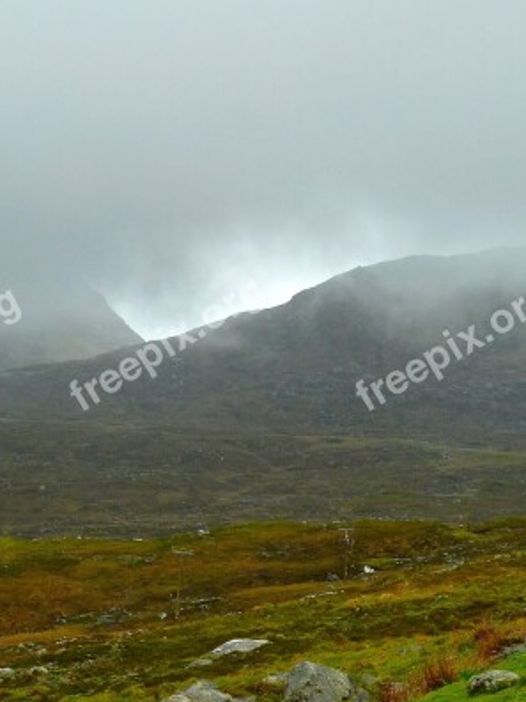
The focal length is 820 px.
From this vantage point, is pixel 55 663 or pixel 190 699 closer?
pixel 190 699

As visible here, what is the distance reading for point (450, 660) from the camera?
82.8 feet

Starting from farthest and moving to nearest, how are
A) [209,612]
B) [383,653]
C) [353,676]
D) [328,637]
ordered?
[209,612] > [328,637] > [383,653] > [353,676]

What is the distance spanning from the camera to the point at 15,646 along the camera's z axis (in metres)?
65.7

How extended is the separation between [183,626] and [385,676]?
3341 centimetres

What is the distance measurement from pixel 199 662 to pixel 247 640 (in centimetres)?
484

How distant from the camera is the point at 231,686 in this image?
3425cm

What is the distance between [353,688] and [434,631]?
20.9 metres

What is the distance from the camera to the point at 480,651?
26.9 m

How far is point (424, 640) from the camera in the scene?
3951cm

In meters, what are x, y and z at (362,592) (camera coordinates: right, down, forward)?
(8.59, 21.13, 70.76)

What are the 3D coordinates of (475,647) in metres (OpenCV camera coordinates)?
(7.98, 11.23, 30.80)

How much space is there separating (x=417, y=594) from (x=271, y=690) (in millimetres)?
29692

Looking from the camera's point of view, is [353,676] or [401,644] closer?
[353,676]

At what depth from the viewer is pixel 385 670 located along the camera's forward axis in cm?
3211

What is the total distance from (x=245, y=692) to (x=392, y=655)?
7.29 m

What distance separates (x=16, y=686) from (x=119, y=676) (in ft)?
21.2

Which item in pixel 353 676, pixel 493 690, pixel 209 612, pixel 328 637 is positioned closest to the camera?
pixel 493 690

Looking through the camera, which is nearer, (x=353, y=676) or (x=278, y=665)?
(x=353, y=676)

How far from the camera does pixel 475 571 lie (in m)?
75.4

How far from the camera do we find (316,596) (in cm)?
7087

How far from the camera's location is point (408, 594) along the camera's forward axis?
61.1 meters

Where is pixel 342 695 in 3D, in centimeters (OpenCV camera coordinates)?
(242, 1050, 2451)
